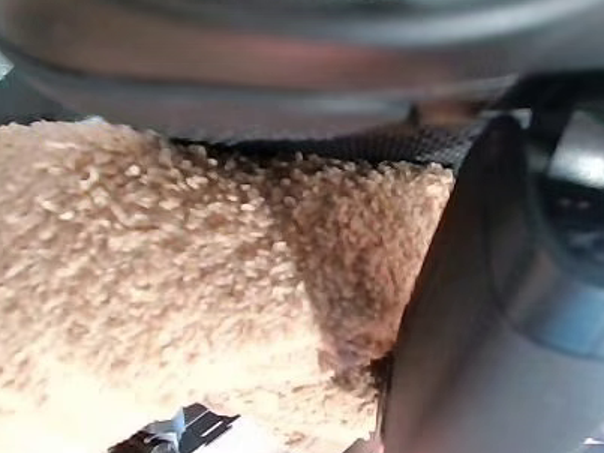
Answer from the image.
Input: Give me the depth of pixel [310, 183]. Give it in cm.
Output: Estimated at 7.6 cm.
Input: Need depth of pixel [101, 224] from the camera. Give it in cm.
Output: Depth: 7.4 cm.
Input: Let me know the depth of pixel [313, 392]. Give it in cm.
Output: Pixel [313, 392] sits about 8.2 cm away.
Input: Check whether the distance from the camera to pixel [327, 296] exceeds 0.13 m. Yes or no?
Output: no
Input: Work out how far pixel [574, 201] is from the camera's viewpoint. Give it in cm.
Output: I'd estimate 5.2 cm.
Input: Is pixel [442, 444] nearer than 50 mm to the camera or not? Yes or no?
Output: no
